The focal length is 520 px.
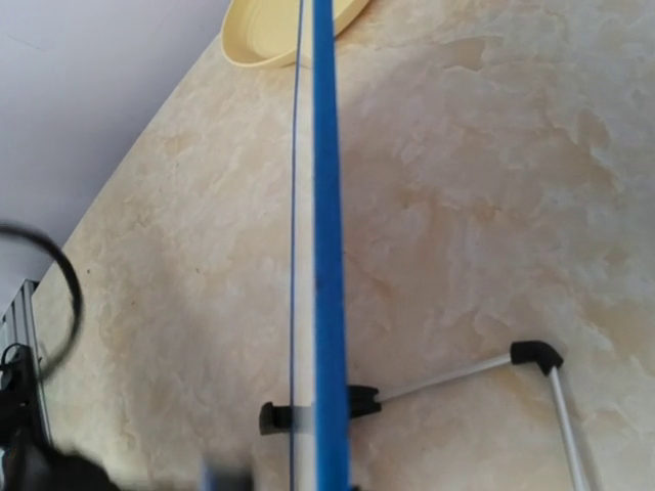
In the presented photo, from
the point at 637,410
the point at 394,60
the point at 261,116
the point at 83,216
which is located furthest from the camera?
the point at 83,216

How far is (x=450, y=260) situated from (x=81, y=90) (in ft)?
1.640

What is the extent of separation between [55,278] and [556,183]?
577mm

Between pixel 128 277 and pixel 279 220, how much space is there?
19.8 cm

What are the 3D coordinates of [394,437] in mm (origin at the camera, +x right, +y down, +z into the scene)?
(38, 101, 264)

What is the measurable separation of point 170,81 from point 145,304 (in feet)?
1.012

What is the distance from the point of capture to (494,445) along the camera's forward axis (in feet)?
0.756

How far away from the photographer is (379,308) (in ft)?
0.986

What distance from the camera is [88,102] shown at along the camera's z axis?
0.587m

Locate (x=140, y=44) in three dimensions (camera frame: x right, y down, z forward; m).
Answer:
(-0.215, -0.239, 0.576)

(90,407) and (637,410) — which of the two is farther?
(90,407)

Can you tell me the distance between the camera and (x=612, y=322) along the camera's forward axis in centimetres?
21.7

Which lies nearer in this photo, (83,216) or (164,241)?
(164,241)

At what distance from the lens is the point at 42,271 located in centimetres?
68.2

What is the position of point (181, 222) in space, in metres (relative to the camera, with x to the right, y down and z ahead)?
(-0.128, -0.022, 0.466)

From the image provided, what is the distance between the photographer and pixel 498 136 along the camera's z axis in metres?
0.292

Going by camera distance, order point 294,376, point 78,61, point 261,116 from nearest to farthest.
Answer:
point 294,376 < point 261,116 < point 78,61

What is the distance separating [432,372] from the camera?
0.265 m

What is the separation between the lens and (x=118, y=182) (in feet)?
1.919

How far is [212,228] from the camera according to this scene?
43.2 cm

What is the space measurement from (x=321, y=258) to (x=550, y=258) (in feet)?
0.614

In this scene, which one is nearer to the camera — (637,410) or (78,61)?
(637,410)

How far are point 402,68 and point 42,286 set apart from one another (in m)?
0.530
